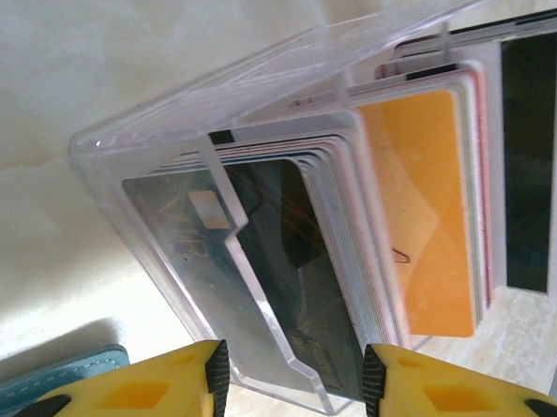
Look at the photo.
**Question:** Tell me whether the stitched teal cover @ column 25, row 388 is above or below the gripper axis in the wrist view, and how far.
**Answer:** Down: 0.011 m

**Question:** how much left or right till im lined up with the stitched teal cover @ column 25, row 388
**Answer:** Left: 0.074 m

